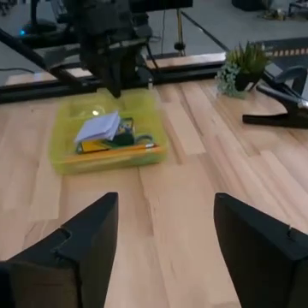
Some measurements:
### Measured only along the gripper's pointing direction, how far away from the fingertips is the pale blue square notepad at (98,128)?
A. 0.406 metres B. 0.212 metres
A.

### In this wrist-cam shot, is the pale blue square notepad at (98,128) on the left or the right side of the fingers?
A. right B. left
B.

